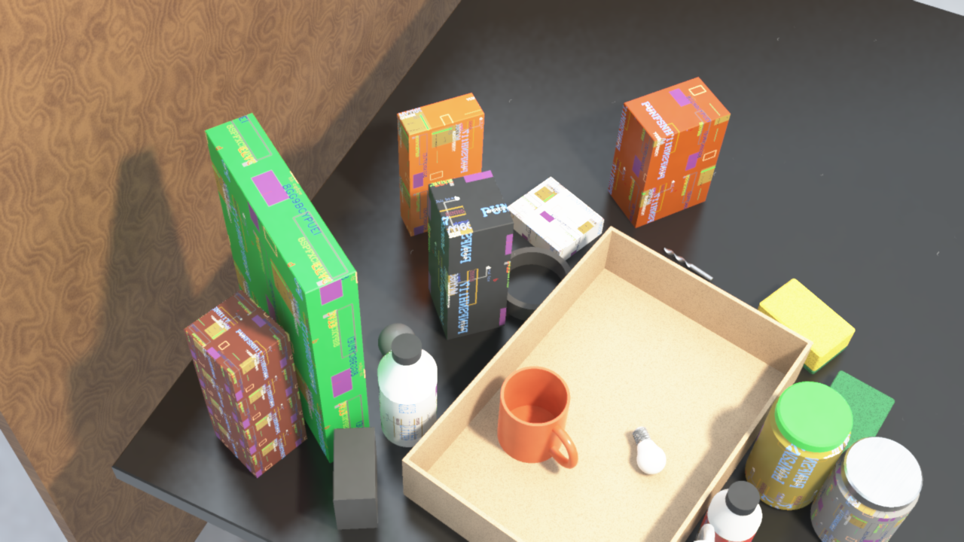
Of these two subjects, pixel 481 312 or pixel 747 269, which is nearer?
pixel 481 312

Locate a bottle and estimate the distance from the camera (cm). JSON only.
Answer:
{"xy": [407, 391], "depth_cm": 115.0}

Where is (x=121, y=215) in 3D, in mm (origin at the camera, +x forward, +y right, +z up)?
(1281, -398, 61)

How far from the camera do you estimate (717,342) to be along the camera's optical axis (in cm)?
132.8

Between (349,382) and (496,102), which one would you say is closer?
(349,382)

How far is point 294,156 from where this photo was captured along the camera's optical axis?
5.383 ft

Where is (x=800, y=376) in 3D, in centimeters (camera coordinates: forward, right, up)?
(130.7, 35.9, -11.9)

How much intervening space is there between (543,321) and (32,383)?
0.56m

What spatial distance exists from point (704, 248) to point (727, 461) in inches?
13.41

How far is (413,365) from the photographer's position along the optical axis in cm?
114.0

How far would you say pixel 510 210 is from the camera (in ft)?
4.60

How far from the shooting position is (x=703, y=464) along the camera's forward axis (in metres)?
1.23

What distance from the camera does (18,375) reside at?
1.21 metres

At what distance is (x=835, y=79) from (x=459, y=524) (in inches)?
33.60

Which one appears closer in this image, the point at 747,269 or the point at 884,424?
the point at 884,424

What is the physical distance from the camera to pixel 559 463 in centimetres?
120.4

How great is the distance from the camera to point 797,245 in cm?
142.3

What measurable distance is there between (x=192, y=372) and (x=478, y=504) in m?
0.35
